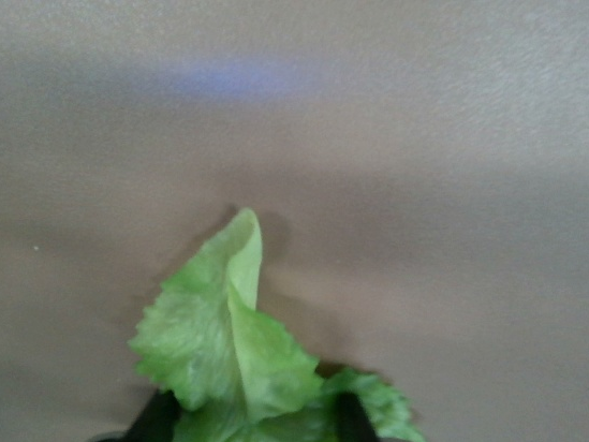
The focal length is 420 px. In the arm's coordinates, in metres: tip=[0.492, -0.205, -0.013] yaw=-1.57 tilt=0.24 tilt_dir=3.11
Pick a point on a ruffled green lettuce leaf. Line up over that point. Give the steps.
Ruffled green lettuce leaf: at (248, 414)
Where the gripper would land: (260, 410)
Offset right in the picture ≈ -0.002 m
Offset up in the picture ≈ 0.020 m
Picture right, in the arm's axes = (cos(yaw), sin(yaw)) = (cos(-1.57), sin(-1.57)) = (0.001, -1.000)
Picture up, in the arm's axes = (-sin(yaw), cos(yaw)) = (1.000, 0.001)
Move = offset right × picture right + offset up × picture up = -0.002 × (0.001, -1.000) + 0.020 × (1.000, 0.001) = (0.020, 0.002) m
Target = tip + move = (0.492, -0.205) + (0.020, 0.002) = (0.512, -0.203) m
Length of the move = √(0.020² + 0.002²) = 0.02010 m
Lined up to begin with (within 0.02 m)? 0.02010 ≥ 0.02, so no
